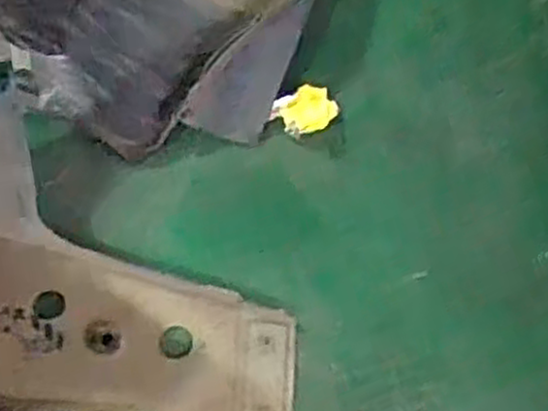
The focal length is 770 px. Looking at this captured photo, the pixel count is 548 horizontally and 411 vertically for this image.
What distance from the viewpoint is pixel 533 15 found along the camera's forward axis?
3.417 feet

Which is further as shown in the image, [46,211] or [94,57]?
[94,57]

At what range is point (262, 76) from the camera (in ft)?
3.001

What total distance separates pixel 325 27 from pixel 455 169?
0.280 m

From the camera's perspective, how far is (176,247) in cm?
86.0

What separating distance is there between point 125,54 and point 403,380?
49.3 centimetres

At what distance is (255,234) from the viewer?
877mm

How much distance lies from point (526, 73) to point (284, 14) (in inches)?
14.58

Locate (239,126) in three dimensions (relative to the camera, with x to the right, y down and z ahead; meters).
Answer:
(-0.041, -0.094, 0.907)

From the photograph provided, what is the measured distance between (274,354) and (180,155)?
262mm

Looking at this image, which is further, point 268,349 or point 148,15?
point 148,15

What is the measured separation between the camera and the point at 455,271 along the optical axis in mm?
857

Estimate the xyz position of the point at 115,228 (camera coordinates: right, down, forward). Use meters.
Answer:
(-0.175, 0.025, 0.847)

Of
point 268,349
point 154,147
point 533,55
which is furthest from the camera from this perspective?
point 533,55

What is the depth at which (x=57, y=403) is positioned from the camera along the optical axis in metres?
0.751

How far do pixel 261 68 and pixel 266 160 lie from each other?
11.1 centimetres

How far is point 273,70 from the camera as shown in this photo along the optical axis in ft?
3.006

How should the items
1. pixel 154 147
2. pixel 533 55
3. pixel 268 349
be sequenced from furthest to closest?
pixel 533 55 → pixel 154 147 → pixel 268 349

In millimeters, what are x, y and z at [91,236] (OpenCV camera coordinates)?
(-198, 33, 834)

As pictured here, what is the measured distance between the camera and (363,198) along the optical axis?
880mm

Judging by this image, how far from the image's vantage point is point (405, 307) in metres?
0.843

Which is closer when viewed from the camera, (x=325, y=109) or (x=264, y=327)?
(x=264, y=327)

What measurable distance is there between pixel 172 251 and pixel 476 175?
0.360m
